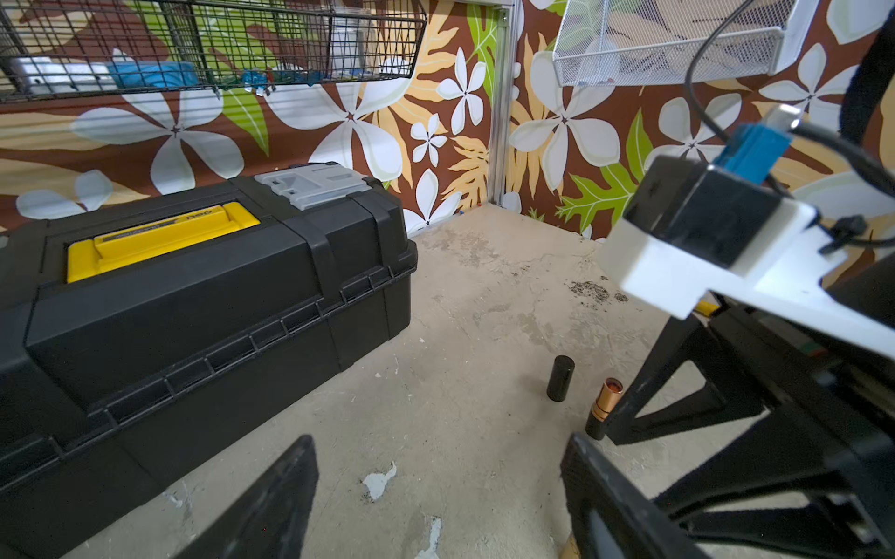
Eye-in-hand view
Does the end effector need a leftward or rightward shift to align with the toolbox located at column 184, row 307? left
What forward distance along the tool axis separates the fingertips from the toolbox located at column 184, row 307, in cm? 13.0
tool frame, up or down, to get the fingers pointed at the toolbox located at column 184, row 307 down
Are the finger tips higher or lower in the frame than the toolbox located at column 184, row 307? lower
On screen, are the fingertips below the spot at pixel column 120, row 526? no
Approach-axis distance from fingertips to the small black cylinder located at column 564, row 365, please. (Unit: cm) 18.2
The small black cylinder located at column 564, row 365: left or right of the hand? right
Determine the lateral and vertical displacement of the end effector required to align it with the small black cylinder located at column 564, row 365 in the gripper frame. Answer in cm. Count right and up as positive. [12.1, -13.3]
